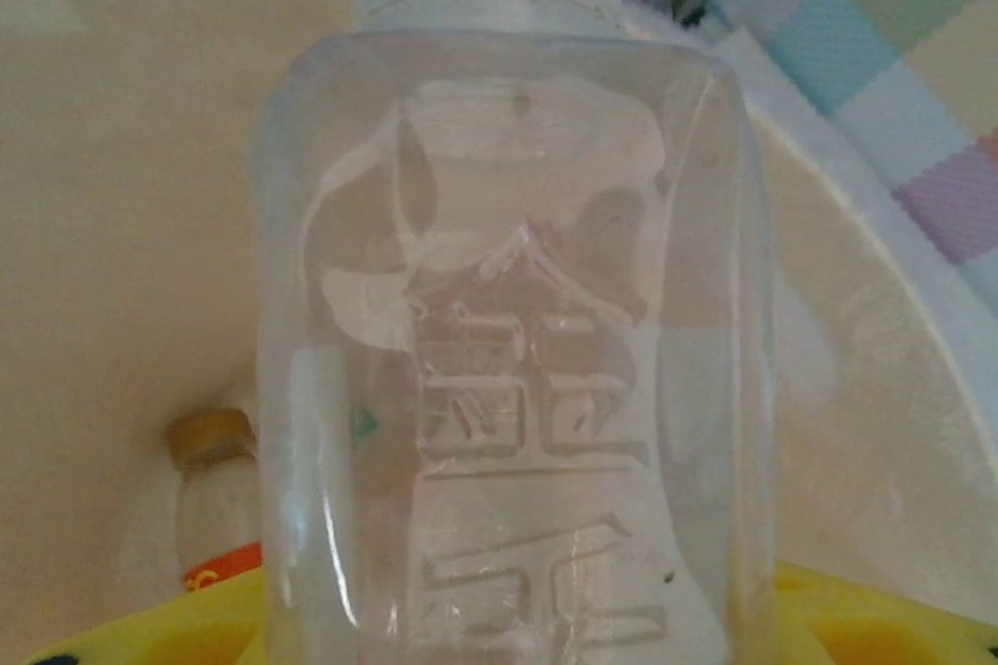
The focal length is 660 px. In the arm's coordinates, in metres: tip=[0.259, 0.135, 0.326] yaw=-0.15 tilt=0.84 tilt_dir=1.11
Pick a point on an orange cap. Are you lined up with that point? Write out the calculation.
Orange cap: at (205, 437)
Going straight down, the gripper lands at: (355, 568)
Offset right in the picture ≈ -0.080 m
Offset up in the picture ≈ 0.064 m
Picture right, in the arm's axes = (cos(yaw), sin(yaw)) = (cos(-0.15), sin(-0.15)) = (0.989, -0.149)
Picture up, in the arm's axes = (-sin(yaw), cos(yaw)) = (0.149, 0.989)
Move = offset right · picture right + offset up · picture up = -0.080 · (0.989, -0.149) + 0.064 · (0.149, 0.989) = (-0.070, 0.075) m
Goal = tip + move = (0.259, 0.135) + (-0.070, 0.075) = (0.189, 0.210) m
Length of the move = √((-0.070)² + 0.075²) = 0.103 m
Lined up (within 0.02 m)? 0.103 ≥ 0.02, so no
